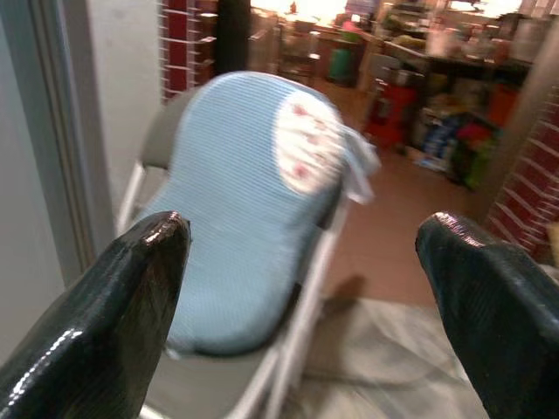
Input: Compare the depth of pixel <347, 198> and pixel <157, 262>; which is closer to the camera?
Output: pixel <157, 262>
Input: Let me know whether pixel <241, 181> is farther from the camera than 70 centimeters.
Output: no
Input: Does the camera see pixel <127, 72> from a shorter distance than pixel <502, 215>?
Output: yes
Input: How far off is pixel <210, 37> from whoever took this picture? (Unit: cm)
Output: 89.4 centimeters
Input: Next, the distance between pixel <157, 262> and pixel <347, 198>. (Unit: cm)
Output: 53.1 centimeters
